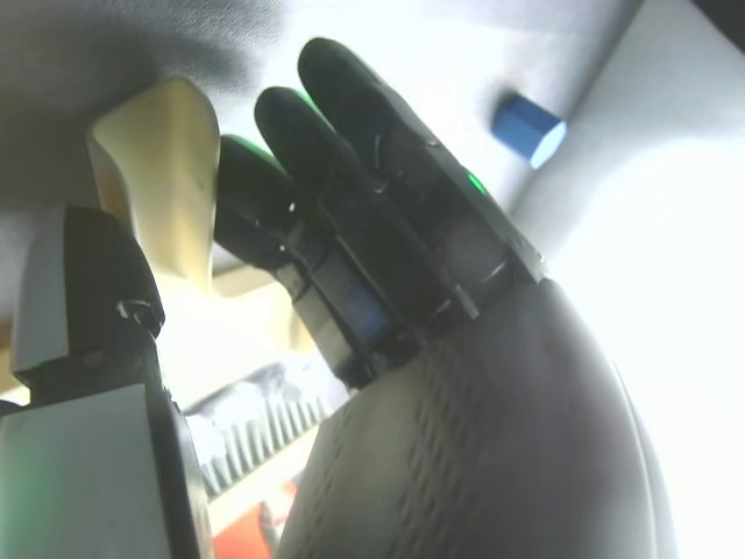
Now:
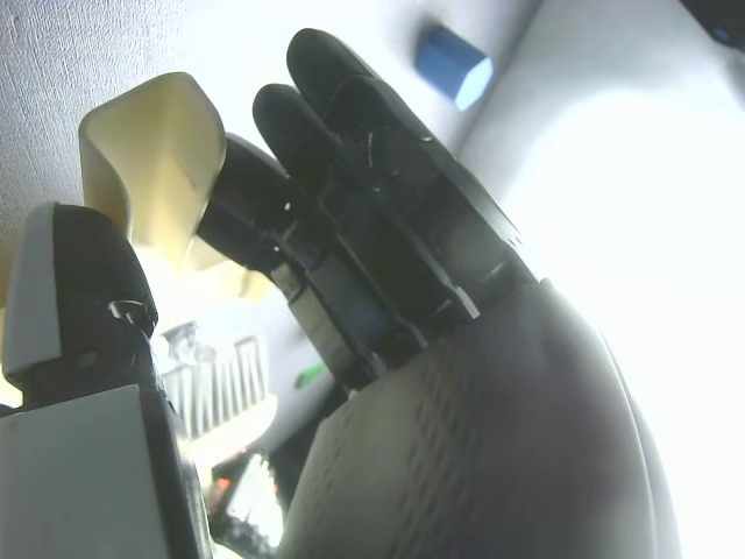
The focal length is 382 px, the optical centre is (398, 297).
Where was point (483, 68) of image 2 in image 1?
[558, 130]
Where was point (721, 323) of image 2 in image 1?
out of view
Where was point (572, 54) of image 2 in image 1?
[638, 108]
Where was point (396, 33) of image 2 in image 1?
[478, 105]
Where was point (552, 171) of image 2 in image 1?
[619, 218]
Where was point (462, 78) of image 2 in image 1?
[538, 141]
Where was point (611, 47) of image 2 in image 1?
[680, 101]
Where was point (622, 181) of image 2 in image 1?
[694, 228]
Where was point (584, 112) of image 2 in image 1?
[653, 162]
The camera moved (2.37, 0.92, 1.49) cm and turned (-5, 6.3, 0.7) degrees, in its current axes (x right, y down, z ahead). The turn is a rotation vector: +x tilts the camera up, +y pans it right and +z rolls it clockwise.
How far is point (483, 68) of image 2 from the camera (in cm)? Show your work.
Match in image 1: (558, 130)
Lens distortion: small
With the camera's turn undone = (558, 130) rotated by (5, -6.3, -0.7) degrees = (514, 94)
Disparity in x = 514 - 483 = 31 px
Pixels from centre = 514 - 398 = 116 px
Depth = (focal length · move right - pixels from centre · move ahead) / disparity = (382 · 2.37 - 116 · 1.49) / 31 = (905.34 - 172.84) / 31 = 732.5 / 31 = 23.6 cm
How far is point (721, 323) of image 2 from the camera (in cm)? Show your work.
Match in image 1: out of view, so can't triangulate
Depth ≈ 35.5 cm
